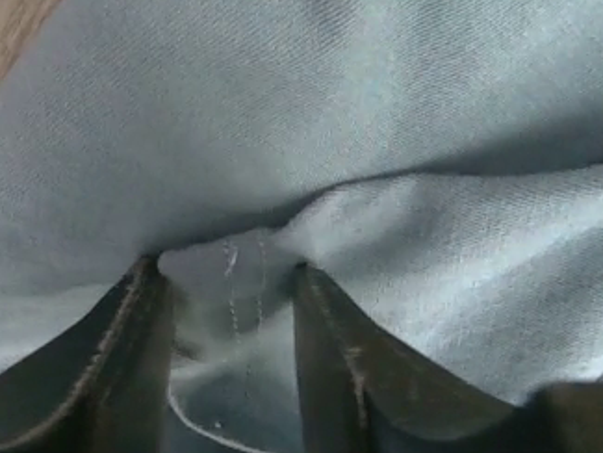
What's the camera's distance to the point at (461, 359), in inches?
6.2in

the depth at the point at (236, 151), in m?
0.123m

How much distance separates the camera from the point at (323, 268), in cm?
14.1cm

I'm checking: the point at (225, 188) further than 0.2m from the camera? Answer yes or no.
no

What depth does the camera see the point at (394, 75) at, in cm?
11.6cm

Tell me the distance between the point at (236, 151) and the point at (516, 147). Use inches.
1.9in

